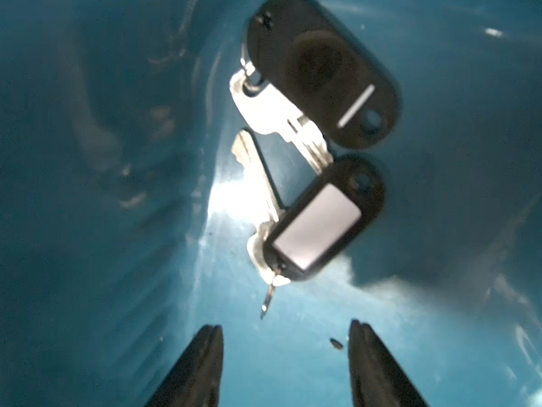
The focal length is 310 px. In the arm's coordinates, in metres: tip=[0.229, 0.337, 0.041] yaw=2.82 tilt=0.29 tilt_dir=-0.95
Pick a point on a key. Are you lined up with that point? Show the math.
Key: pixel (270, 113)
Where the gripper would land: (302, 294)
Error right in the image ≈ -0.010 m
Error up in the image ≈ 0.062 m
Image right, in the arm's axes = (cos(yaw), sin(yaw)) = (cos(2.82), sin(2.82)) = (-0.949, 0.316)
Image up, in the arm's axes = (-sin(yaw), cos(yaw)) = (-0.316, -0.949)
Move = error right * image right + error up * image up = -0.010 * (-0.949, 0.316) + 0.062 * (-0.316, -0.949) = (-0.010, -0.062) m
New position = tip + move = (0.229, 0.337) + (-0.010, -0.062) = (0.219, 0.275) m
Distance to move = sqrt((-0.010)^2 + (-0.062)^2) = 0.063 m
Lined up (within 0.02 m)? 0.063 >= 0.02, so no
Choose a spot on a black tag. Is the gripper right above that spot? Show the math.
Black tag: pixel (310, 57)
Where the gripper would land: (302, 294)
Error right in the image ≈ 0.003 m
Error up in the image ≈ 0.077 m
Image right, in the arm's axes = (cos(yaw), sin(yaw)) = (cos(2.82), sin(2.82)) = (-0.949, 0.316)
Image up, in the arm's axes = (-sin(yaw), cos(yaw)) = (-0.316, -0.949)
Move = error right * image right + error up * image up = 0.003 * (-0.949, 0.316) + 0.077 * (-0.316, -0.949) = (-0.027, -0.072) m
New position = tip + move = (0.229, 0.337) + (-0.027, -0.072) = (0.202, 0.265) m
Distance to move = sqrt((-0.027)^2 + (-0.072)^2) = 0.077 m
Lined up (within 0.02 m)? 0.077 >= 0.02, so no
